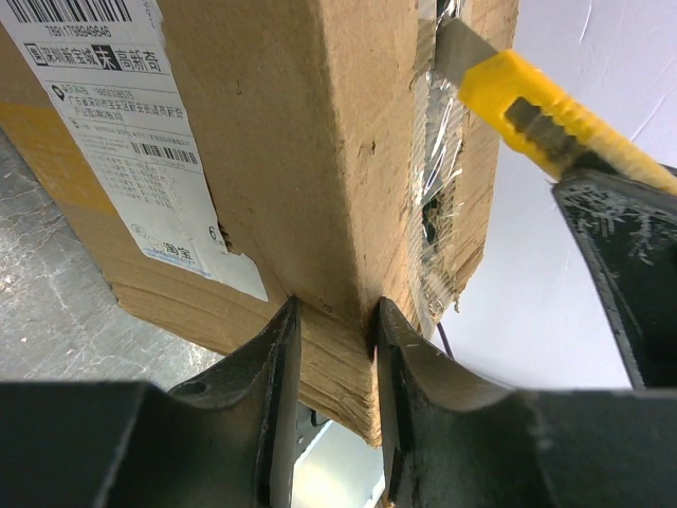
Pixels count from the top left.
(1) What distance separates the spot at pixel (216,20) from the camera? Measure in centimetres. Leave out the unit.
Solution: 9.0
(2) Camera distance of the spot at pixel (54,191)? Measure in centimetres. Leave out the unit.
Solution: 18.9
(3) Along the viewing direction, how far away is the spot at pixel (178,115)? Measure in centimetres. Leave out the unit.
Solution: 11.6
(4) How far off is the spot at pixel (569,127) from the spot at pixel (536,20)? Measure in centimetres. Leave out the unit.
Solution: 54.3
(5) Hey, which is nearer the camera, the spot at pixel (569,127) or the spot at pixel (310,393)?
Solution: spot at pixel (569,127)
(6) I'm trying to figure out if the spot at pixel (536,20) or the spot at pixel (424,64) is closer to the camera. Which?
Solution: spot at pixel (424,64)
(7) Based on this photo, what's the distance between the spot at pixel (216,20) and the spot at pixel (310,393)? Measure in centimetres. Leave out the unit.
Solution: 14.9
